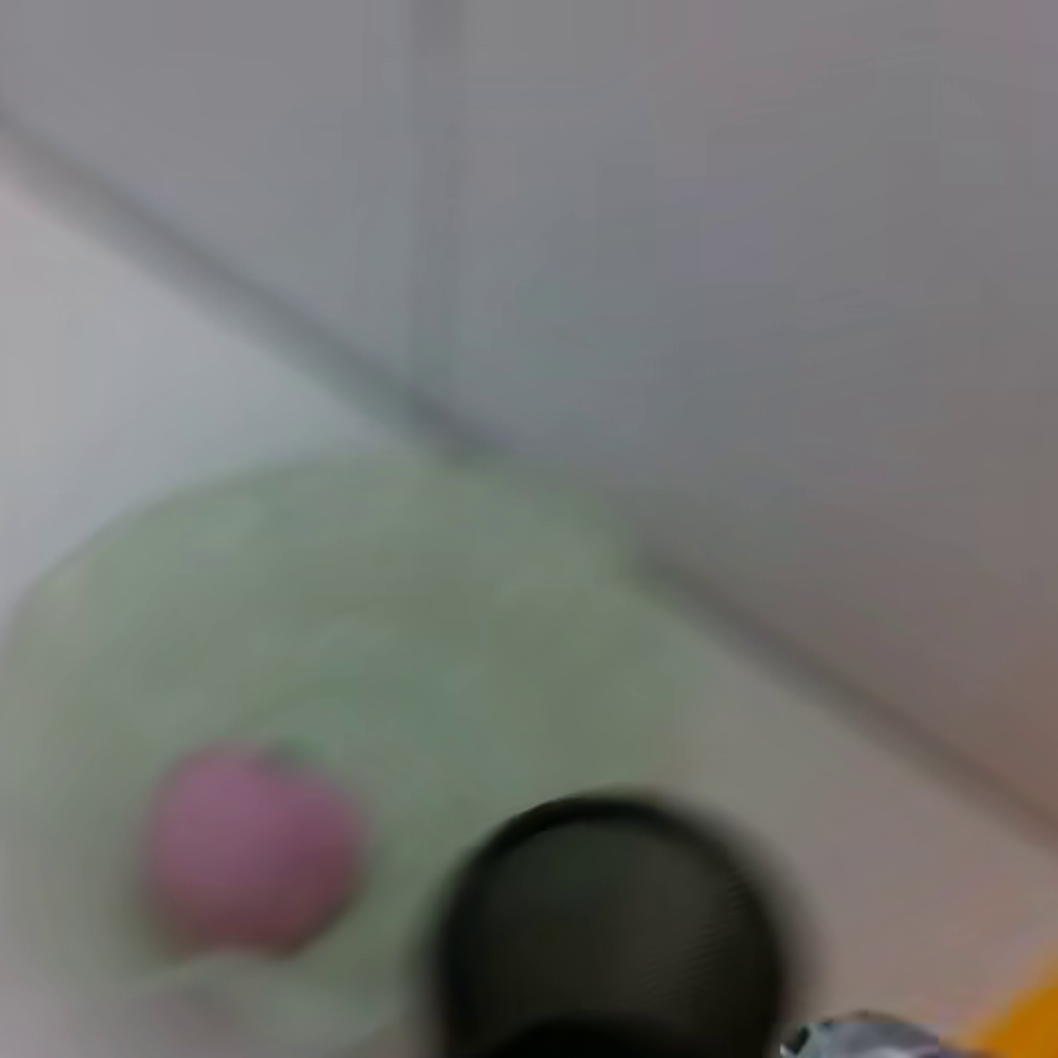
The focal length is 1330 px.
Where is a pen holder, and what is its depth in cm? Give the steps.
Position in the image: (607, 926)
Endpoints: (439, 925), (779, 925)
Size in the image = 779 - 439 = 340 px
Physical size ≈ 7.4 cm
Distance = focal length * physical size / size in the image = 1330 * 7.4 / 340 = 28.9 cm
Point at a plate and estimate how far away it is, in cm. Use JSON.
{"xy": [364, 618], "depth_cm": 48.6}
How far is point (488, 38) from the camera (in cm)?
46.9
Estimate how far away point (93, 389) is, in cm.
61.2
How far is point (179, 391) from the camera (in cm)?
61.2
